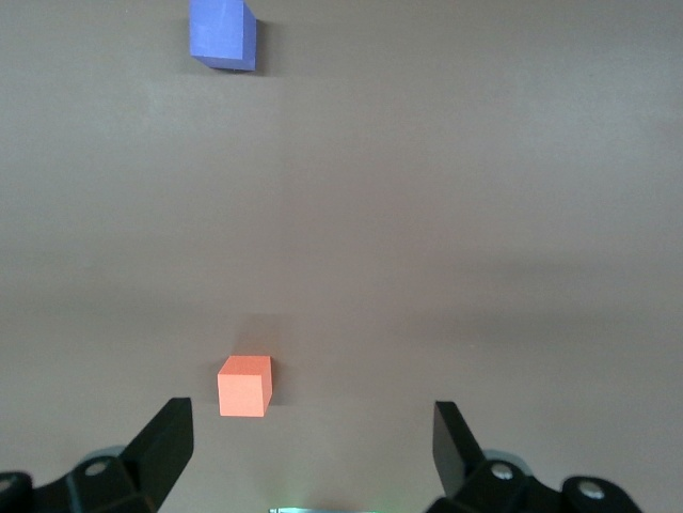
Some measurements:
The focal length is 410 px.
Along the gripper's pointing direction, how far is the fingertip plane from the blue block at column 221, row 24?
323 millimeters

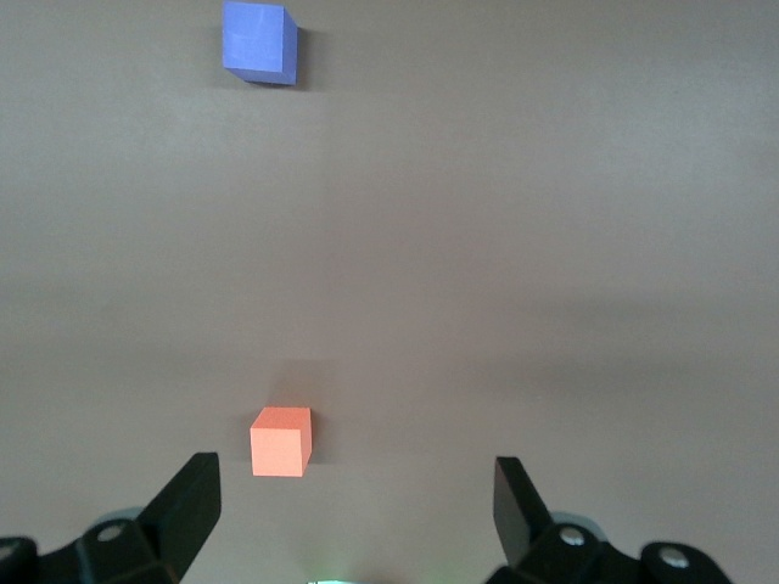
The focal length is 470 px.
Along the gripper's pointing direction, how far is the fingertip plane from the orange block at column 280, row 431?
378 millimeters

